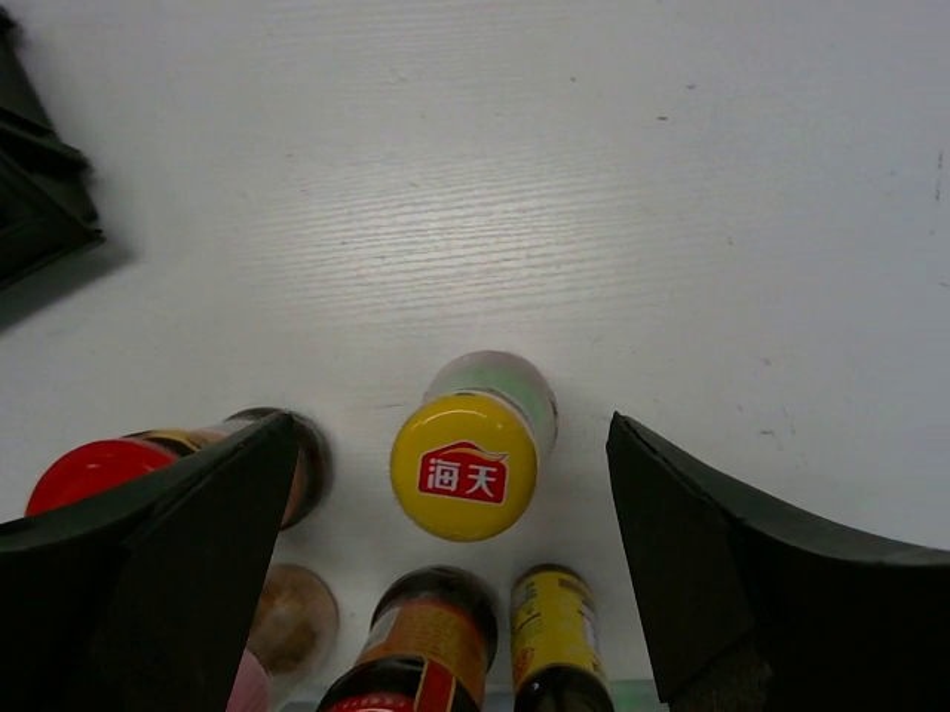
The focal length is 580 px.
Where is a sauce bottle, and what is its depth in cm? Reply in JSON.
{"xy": [558, 675], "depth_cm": 21.1}
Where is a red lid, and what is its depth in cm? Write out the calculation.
Pixel: (100, 466)
Edges: (33, 491), (153, 445)
Size in the image = sqrt((153 - 33)^2 + (491 - 445)^2) = 129 px
Real size ≈ 4.2 cm
Depth = focal length * real size / size in the image = 580 * 4.2 / 129 = 18.9 cm
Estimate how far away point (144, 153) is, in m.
0.326
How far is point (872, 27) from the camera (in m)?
0.295
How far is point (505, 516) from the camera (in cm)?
12.5
